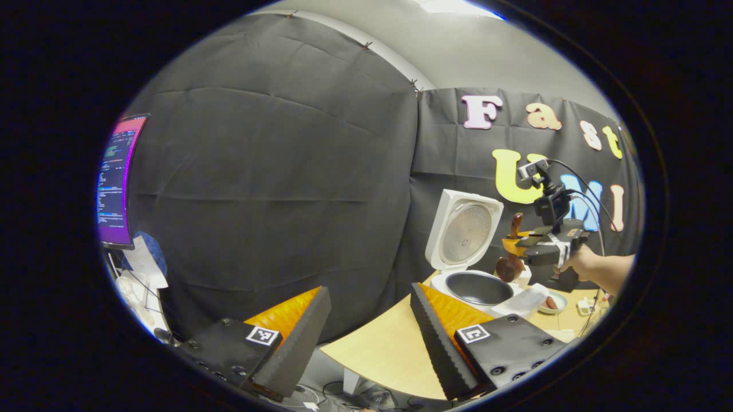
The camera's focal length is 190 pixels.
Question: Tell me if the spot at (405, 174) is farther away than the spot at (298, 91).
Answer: yes

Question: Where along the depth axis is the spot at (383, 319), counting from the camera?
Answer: 460 millimetres

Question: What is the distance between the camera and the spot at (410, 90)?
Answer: 1199 millimetres

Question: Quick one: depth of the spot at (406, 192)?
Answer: 1198 millimetres

